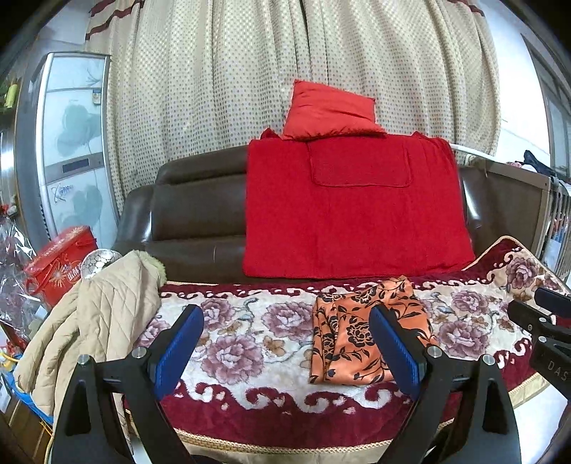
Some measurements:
Operator: How far back from the lens is pixel (468, 215), in inches?
Robot: 27.5 inches
Operator: What's the camera's distance to the red blanket at (350, 221), in inches?
Robot: 27.5 inches
Operator: Pixel (259, 238) — depth, in inches?
Robot: 28.0 inches
Operator: Does this frame include the red cushion? Write 1 for yes and 0 for no.
Robot: 1
